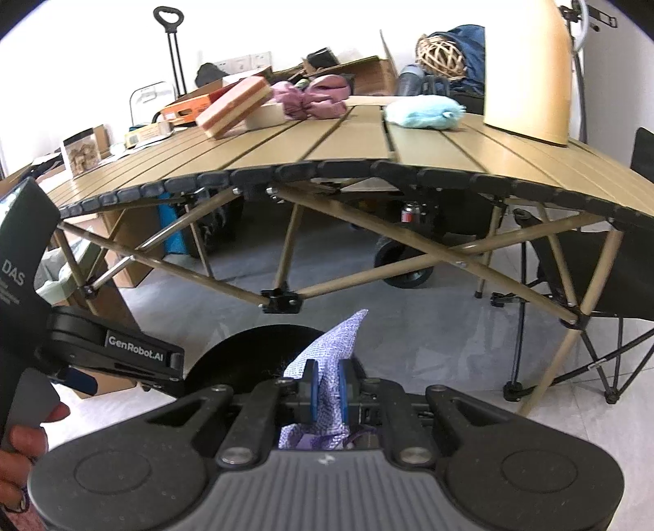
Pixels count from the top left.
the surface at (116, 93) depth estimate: 1021 mm
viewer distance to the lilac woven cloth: 121 mm
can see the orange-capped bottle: N
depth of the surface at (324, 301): 846 mm
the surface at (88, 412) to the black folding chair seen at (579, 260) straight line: 1224 mm
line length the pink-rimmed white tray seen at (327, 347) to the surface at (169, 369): not in the image
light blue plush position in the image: (425, 114)
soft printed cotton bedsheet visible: N
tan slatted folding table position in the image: (409, 147)
